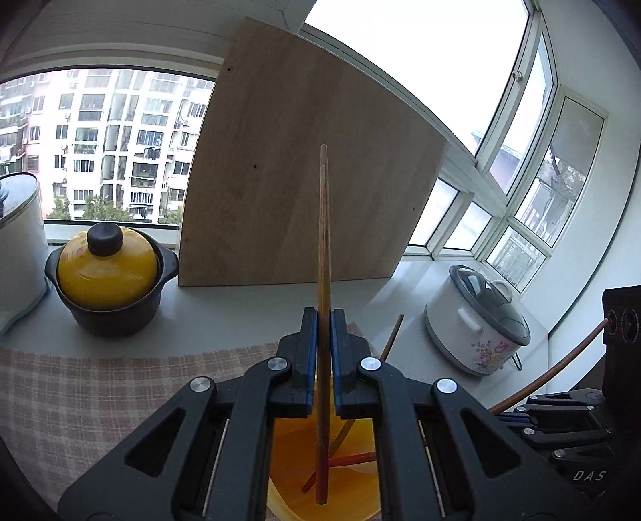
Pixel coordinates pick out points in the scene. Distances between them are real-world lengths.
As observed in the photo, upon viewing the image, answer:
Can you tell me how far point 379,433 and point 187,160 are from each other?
1.477 feet

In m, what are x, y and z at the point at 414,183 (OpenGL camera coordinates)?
(0.217, 0.164, -0.536)

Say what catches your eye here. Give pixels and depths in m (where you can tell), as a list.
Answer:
- wooden chopstick (323,257)
- yellow-lidded black pot (108,277)
- rice cooker (477,321): 0.390 m
- yellow tub (289,453): 0.208 m
- leaning wooden board (305,192): 0.394 m

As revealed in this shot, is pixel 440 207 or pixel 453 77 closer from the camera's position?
pixel 453 77

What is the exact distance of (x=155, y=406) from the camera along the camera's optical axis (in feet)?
0.610

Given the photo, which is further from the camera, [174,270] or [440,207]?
[440,207]

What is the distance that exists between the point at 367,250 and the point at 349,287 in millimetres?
94

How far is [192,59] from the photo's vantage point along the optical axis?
0.752 feet

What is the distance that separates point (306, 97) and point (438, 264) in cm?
90.2

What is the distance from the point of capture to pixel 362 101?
354mm

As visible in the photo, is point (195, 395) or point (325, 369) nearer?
point (195, 395)

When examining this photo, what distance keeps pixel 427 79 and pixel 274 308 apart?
676 mm

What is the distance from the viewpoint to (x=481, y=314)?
15.24 inches

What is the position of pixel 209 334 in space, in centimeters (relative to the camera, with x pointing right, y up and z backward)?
(-15.8, -11.5, -30.7)

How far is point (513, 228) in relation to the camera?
4.164 feet

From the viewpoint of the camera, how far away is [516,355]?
1.952 ft

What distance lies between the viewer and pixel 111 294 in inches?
7.52

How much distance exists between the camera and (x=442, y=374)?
0.418 meters
